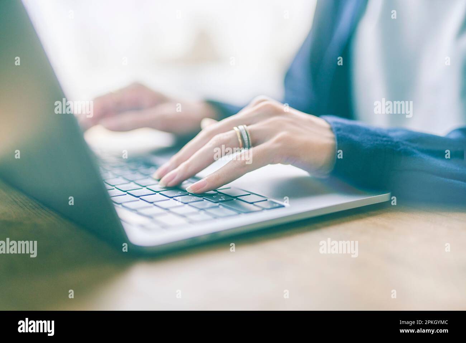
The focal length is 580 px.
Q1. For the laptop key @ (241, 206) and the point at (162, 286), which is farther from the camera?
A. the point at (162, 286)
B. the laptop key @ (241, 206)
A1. B

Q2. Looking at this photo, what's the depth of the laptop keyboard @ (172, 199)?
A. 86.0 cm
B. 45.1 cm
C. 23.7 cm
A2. B

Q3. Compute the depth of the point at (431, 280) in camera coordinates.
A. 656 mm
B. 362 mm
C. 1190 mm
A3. B

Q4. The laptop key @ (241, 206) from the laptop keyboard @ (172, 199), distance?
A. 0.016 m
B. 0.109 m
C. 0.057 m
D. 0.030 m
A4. C

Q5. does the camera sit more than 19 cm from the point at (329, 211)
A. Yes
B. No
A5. A

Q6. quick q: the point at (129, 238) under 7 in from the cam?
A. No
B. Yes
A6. A

